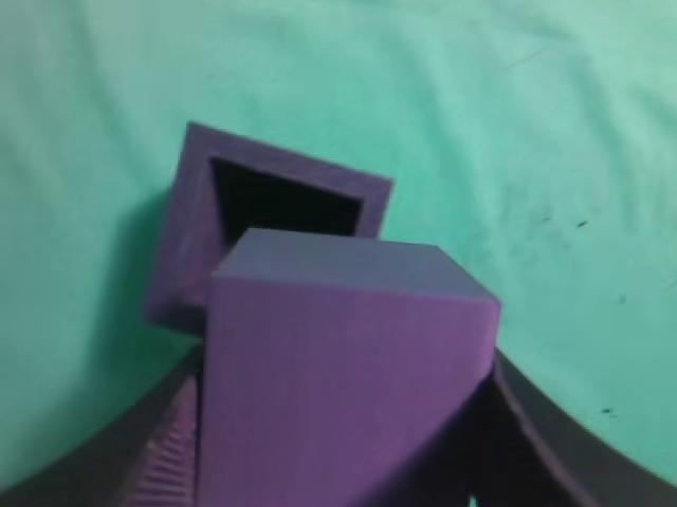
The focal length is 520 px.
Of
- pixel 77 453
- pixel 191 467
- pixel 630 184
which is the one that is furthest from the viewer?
pixel 630 184

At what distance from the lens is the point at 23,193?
11.13 inches

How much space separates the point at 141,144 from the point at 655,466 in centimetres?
31.8

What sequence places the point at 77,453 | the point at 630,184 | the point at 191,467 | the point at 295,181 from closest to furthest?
the point at 77,453, the point at 191,467, the point at 295,181, the point at 630,184

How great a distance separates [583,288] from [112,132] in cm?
25.9

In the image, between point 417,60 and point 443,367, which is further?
point 417,60

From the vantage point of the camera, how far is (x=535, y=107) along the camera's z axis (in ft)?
0.87

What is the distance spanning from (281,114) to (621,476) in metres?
0.23

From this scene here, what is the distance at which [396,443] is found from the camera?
0.10 m

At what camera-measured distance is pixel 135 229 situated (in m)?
0.28

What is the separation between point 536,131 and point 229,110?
15.9 cm

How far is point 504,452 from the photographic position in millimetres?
91

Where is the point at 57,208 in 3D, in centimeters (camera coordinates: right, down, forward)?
(-15.2, -1.4, 28.1)

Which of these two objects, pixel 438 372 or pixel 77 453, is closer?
pixel 77 453

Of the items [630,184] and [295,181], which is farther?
[630,184]

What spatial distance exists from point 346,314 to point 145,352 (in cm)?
22.3

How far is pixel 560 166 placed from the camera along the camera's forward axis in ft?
0.87

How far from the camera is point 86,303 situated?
0.28m

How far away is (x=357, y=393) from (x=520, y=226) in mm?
195

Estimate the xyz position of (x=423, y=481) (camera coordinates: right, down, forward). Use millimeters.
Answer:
(16, 48, 101)

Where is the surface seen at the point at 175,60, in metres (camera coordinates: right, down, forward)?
(-0.087, -0.091, 0.274)

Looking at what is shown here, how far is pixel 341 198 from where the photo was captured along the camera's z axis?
7.77 inches

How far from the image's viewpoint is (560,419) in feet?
0.28
